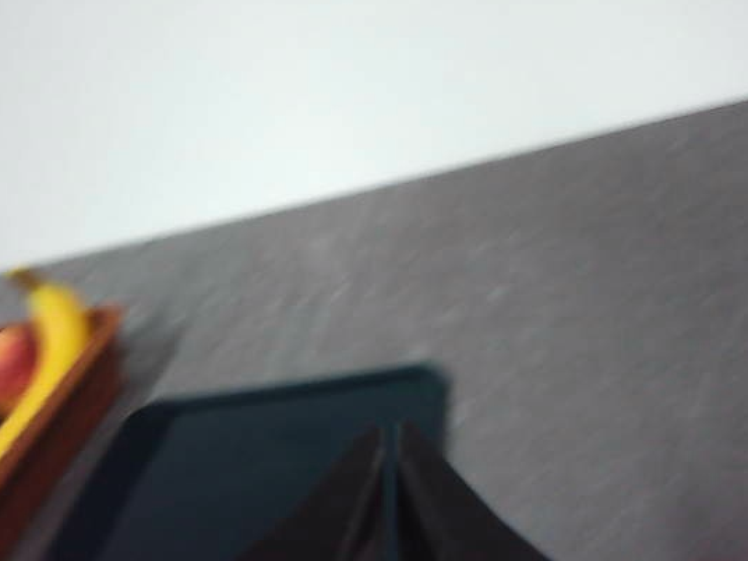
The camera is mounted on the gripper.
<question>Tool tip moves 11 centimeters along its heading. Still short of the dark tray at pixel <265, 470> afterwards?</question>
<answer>yep</answer>
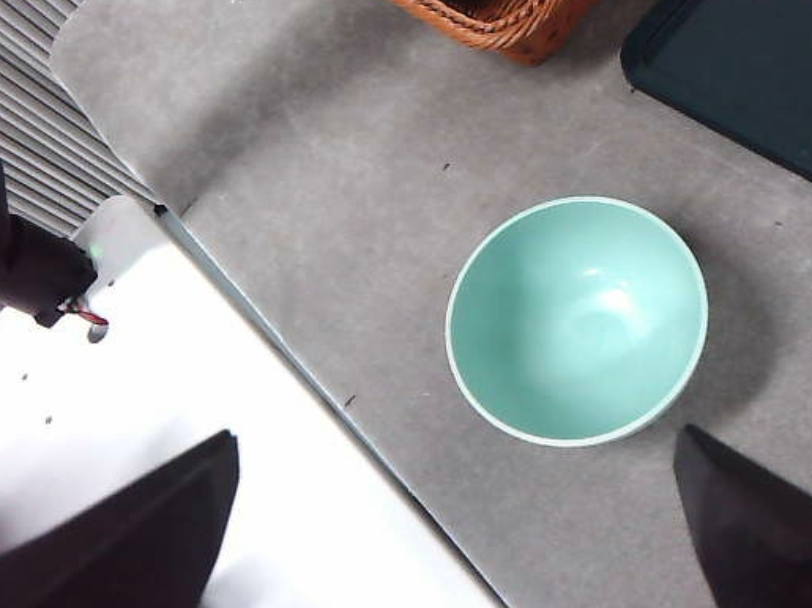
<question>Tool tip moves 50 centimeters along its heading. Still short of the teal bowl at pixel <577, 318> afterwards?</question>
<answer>nope</answer>
